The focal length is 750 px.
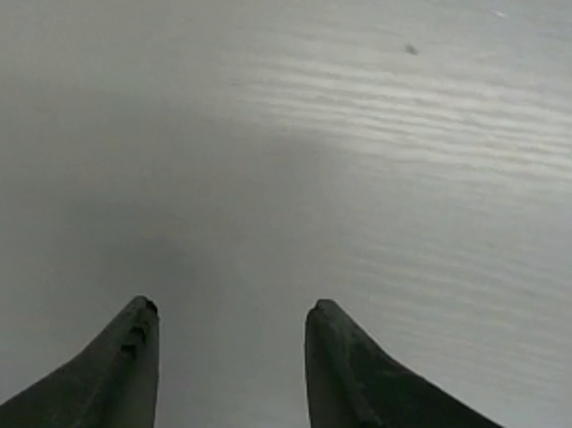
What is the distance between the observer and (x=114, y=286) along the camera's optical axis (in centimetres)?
23.9

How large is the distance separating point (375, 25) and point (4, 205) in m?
0.131

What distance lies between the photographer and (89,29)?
231mm

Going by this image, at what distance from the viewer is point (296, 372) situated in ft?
0.790

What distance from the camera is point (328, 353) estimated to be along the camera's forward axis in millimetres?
114

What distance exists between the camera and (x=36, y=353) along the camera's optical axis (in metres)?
0.241

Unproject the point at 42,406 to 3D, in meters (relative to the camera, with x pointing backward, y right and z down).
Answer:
(-0.089, -0.030, 0.023)

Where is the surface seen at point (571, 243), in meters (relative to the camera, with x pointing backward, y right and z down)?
(-0.237, 0.088, 0.009)

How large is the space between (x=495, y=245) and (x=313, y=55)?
0.268 feet

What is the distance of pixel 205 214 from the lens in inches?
9.30

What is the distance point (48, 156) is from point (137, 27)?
0.050 metres

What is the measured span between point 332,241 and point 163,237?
0.176 feet

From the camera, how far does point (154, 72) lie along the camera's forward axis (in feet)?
0.762

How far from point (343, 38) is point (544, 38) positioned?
2.40 inches

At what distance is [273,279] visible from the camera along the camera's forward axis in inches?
9.38

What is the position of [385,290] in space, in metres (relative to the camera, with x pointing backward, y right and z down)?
(-0.238, 0.031, 0.024)

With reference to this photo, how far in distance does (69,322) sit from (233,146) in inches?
3.10

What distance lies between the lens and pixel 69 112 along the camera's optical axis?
23.4cm
